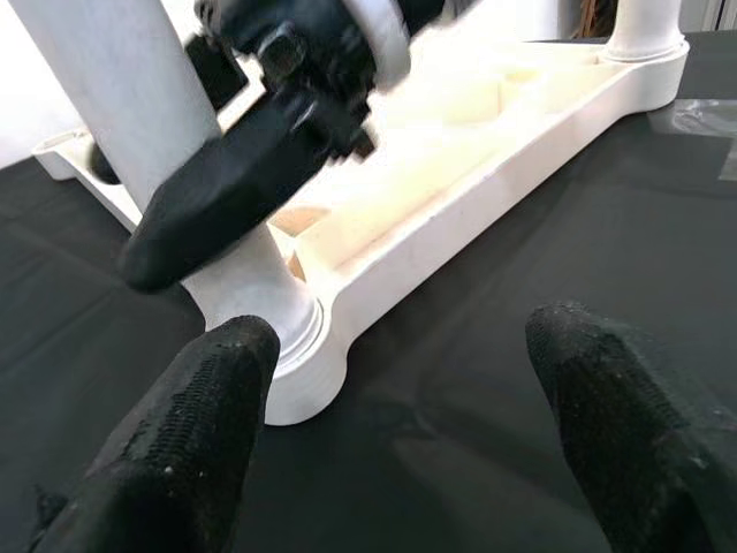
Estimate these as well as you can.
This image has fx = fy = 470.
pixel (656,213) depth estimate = 0.266 meters
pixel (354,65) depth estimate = 0.140 meters
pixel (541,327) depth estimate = 0.095 meters
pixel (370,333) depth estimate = 0.243 meters
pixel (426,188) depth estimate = 0.307 meters
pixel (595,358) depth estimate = 0.075 meters
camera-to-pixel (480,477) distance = 0.172 meters
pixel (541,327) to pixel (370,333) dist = 0.154 meters
